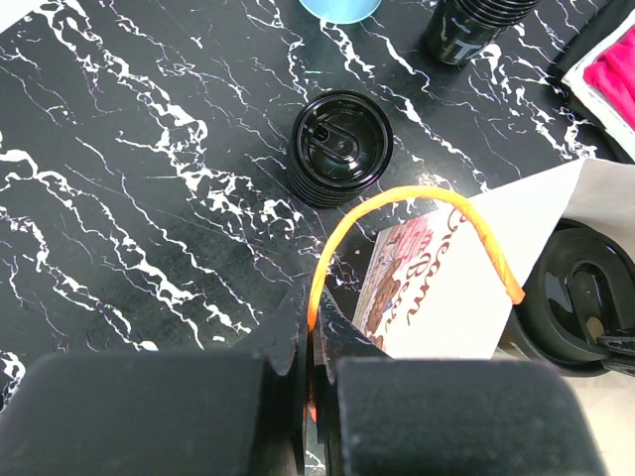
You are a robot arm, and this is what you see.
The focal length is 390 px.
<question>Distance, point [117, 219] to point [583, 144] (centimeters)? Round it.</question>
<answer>My estimate is 53 centimeters.</answer>
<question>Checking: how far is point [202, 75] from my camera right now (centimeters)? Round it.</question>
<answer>41 centimeters or so.</answer>
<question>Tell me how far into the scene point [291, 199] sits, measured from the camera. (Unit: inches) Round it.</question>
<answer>Estimated at 16 inches.</answer>
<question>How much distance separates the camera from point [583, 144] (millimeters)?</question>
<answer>That's 455 millimeters.</answer>
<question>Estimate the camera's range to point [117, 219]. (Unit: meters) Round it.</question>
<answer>It's roughly 0.38 meters from the lens.</answer>
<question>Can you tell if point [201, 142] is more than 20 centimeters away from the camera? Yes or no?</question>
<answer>Yes</answer>
